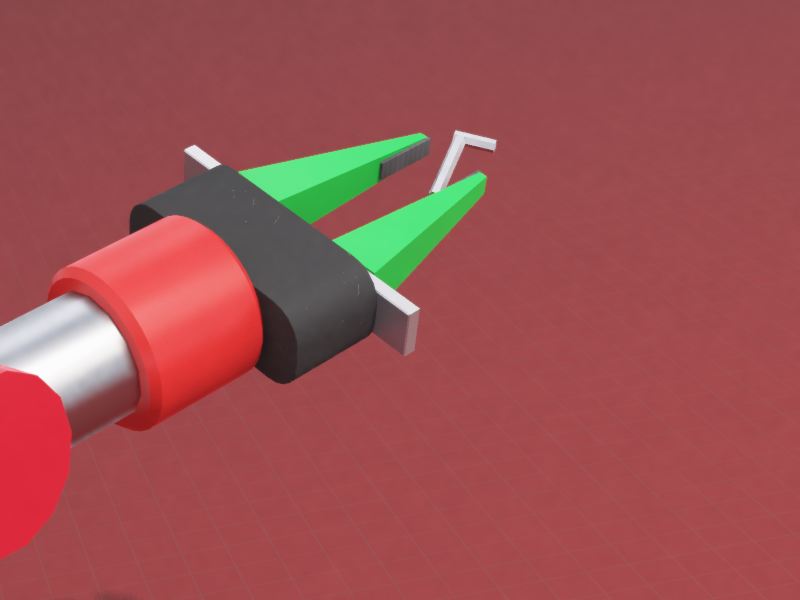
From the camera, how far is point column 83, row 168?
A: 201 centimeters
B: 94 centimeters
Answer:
A
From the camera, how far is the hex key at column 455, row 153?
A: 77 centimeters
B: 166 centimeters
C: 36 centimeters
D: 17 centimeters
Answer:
A
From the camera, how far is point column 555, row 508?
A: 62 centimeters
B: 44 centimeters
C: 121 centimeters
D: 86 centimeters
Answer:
C
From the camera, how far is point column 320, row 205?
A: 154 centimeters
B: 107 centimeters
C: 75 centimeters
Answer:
C
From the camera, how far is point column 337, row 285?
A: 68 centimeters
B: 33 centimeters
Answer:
A
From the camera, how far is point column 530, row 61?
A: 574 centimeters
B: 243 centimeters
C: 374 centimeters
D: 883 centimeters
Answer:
B
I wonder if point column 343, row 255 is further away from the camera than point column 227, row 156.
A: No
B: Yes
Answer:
A
